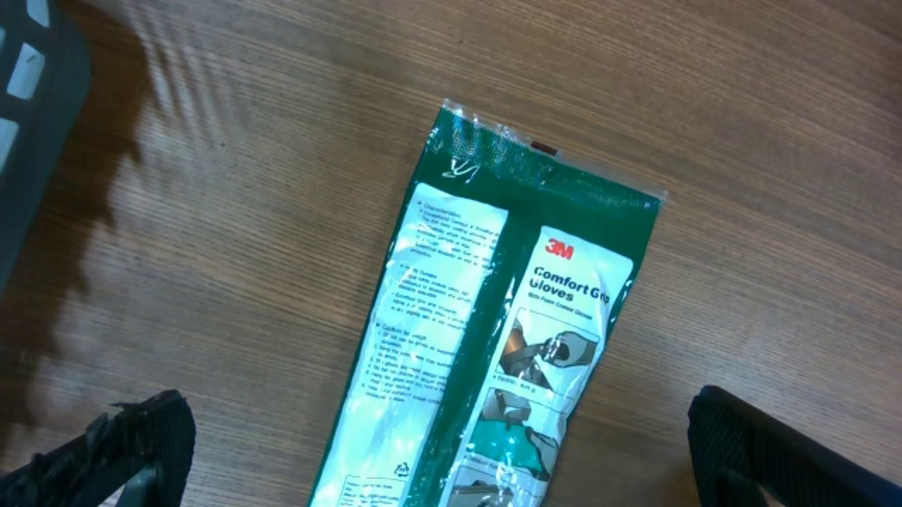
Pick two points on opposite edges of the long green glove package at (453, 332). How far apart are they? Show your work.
Actual size ≈ 12.7 cm
Edges: (373, 300), (585, 385)
Apparent size = √((585 - 373)² + (385 - 300)²) = 228 px
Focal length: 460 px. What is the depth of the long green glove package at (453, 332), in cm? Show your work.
Depth = focal length · actual size / apparent size = 460 · 12.7 / 228 = 25.6 cm
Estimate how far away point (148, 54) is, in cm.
23.6
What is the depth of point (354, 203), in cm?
25.2
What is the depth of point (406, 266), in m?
0.242
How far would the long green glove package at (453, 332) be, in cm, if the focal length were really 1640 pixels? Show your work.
Depth = focal length · actual size / apparent size = 1640 · 12.7 / 228 = 91.4 cm
